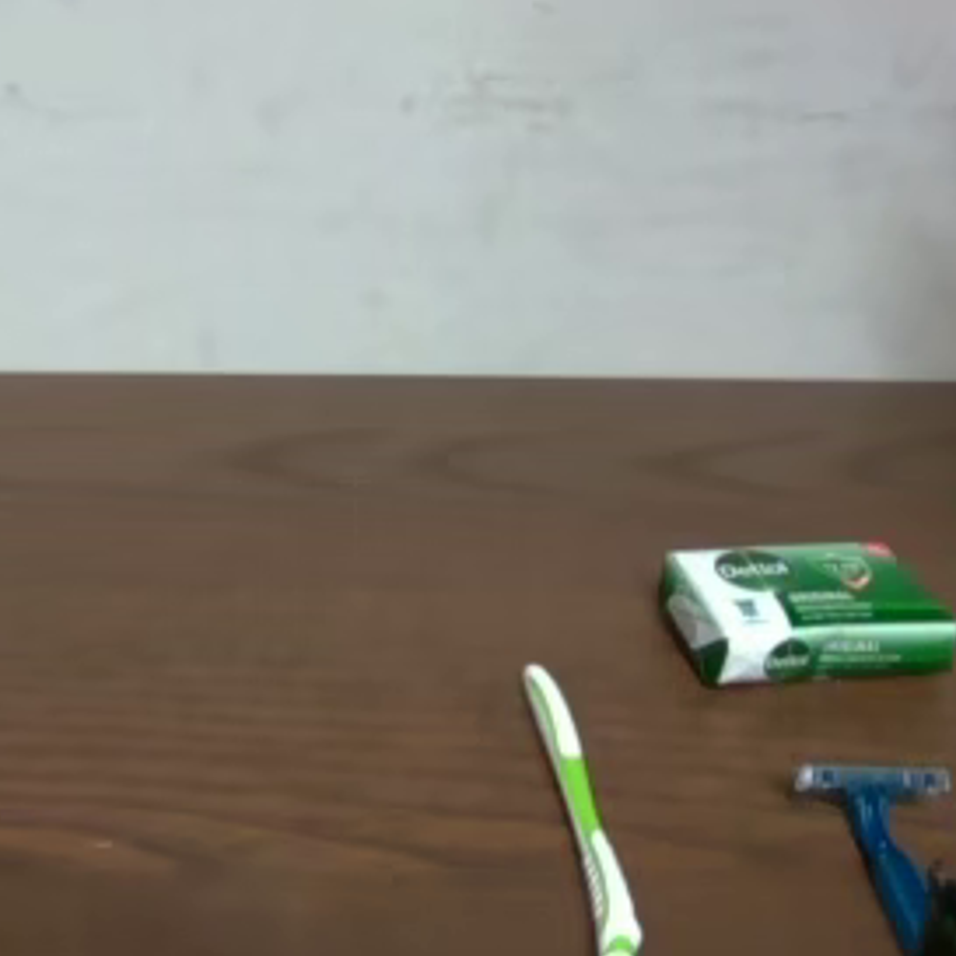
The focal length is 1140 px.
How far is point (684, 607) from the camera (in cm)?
40.0
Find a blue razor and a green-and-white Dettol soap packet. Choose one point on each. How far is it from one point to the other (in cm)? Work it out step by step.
Blue razor: at (870, 789), depth ≈ 33.9 cm
Green-and-white Dettol soap packet: at (814, 611), depth ≈ 38.5 cm
Difference across the image ≈ 5.1 cm
Depth difference = 38.5 − 33.9 = 4.6 cm
Total distance = √(difference across the image² + depth difference²) = √(5.1² + 4.6²) = 6.9 cm
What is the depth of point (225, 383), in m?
0.607
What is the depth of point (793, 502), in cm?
50.7
